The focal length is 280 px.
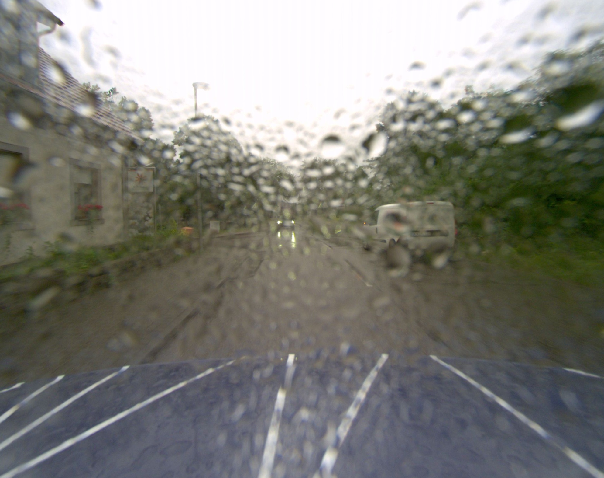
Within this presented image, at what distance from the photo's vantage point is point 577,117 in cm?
680

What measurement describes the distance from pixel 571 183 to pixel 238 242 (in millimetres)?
14729

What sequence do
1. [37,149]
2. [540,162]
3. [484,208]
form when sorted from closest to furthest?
[37,149] < [540,162] < [484,208]

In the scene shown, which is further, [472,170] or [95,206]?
[472,170]

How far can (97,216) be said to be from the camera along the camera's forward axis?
8.01 m

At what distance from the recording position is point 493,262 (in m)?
8.01

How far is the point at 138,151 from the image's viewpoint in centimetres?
975

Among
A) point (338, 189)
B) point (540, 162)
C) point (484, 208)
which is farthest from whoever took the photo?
point (338, 189)

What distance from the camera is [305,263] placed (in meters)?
8.85

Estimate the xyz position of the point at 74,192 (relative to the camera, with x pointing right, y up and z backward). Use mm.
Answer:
(-6506, 1325, -7586)

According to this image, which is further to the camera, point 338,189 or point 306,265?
point 338,189

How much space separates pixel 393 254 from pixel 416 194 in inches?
244

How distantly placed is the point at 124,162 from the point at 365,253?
9.29 meters

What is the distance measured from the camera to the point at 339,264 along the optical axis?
8522 millimetres

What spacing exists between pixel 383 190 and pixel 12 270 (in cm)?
2000

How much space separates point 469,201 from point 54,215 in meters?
12.8

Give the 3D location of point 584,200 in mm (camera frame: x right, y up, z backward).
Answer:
(7113, 994, -7186)

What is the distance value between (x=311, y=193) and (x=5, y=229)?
2111 inches

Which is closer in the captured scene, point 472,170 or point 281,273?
point 281,273

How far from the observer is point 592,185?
270 inches

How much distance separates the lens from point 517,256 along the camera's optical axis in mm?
7292

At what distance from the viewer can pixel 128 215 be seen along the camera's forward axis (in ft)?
29.0

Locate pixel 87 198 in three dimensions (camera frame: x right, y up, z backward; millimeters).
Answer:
(-6501, 1233, -8035)
